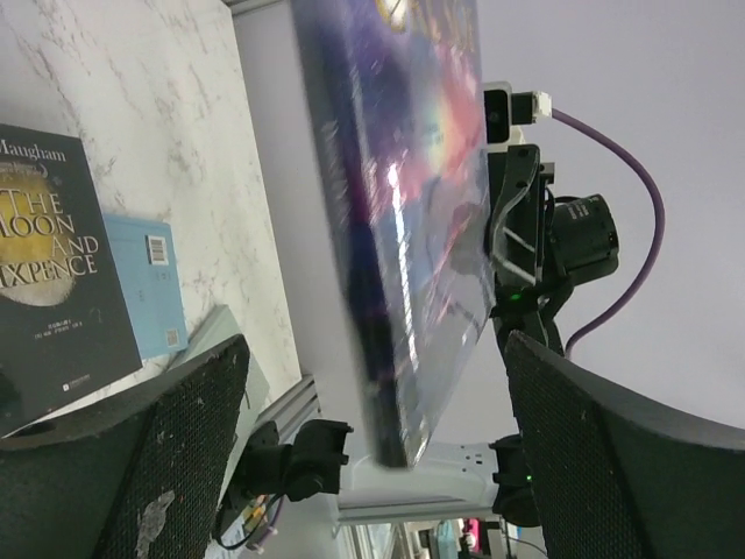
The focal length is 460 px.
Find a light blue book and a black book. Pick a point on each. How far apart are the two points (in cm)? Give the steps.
Light blue book: at (141, 243), depth ≈ 48.4 cm
Black book: at (68, 344), depth ≈ 35.5 cm
Gap in the image plane ≈ 9.0 cm
Depth gap = 48.4 - 35.5 = 12.9 cm
Distance = √(gap in the image plane² + depth gap²) = √(9.0² + 12.9²) = 15.7 cm
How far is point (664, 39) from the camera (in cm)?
73.0
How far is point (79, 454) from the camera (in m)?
0.066
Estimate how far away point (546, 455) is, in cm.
10.9
